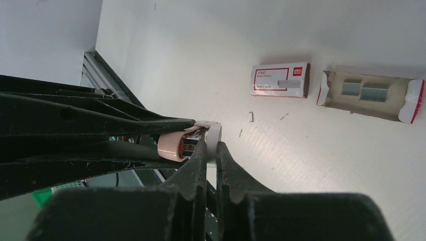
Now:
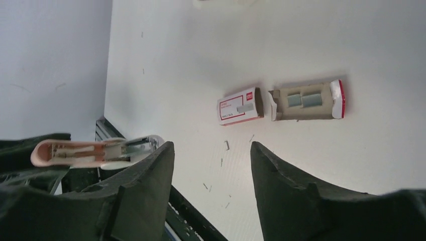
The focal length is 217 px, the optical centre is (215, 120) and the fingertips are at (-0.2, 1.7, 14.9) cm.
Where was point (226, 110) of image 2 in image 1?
[263, 80]
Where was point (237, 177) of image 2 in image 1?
[257, 152]
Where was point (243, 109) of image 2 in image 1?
[286, 85]
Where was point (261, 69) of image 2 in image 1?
[315, 43]
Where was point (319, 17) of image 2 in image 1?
out of view
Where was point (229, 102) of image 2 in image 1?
[269, 71]
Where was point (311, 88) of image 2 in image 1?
[377, 80]
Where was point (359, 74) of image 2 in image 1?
out of view
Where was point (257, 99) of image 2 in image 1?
[307, 77]
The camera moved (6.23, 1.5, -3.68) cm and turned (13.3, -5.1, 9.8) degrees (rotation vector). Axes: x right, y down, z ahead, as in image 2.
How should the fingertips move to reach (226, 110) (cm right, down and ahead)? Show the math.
Match in image 1: (263, 80)
Lens distortion: small
Without the rotation = (263, 80) rotated by (-13.3, 5.1, -9.8) degrees = (279, 121)
Disparity in x = 279 − 226 = 53 px
Pixels from centre = 279 − 215 = 64 px
Depth = (focal length × move right − pixels from centre × move ahead) / disparity = (217 × 6.23 − 64 × (-3.68)) / 53 = (1351.91 − (-235.52)) / 53 = 1587.43 / 53 = 30.0 cm
Right of the camera = (x − centre x) × depth / focal length = (226 − 215) × 30.0 / 217 = 1.5 cm
Down from the camera = (y − centre y) × depth / focal length = (110 − 120) × 30.0 / 217 = -1.4 cm
From the fingertips = (right, down, depth) − fingertips = (1.5, -1.4, 30.0) − (-0.2, 1.7, 14.9) = (1.7, -3.1, 15.1) cm
Would closing now pinch that exact spot? no
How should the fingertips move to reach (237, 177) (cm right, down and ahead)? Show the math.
Match in image 1: (257, 152)
Lens distortion: small
Without the rotation = (257, 152) rotated by (-13.3, 5.1, -9.8) degrees = (291, 197)
Disparity in x = 291 − 237 = 54 px
Pixels from centre = 291 − 215 = 76 px
Depth = (focal length × move right − pixels from centre × move ahead) / disparity = (217 × 6.23 − 76 × (-3.68)) / 54 = (1351.91 − (-279.68)) / 54 = 1631.59 / 54 = 30.2 cm
Right of the camera ≈ 3.2 cm
Down from the camera ≈ 8.0 cm
From the fingertips = (right, down, depth) − fingertips = (3.2, 8.0, 30.2) − (-0.2, 1.7, 14.9) = (3.4, 6.3, 15.3) cm
Would closing now pinch that exact spot? no
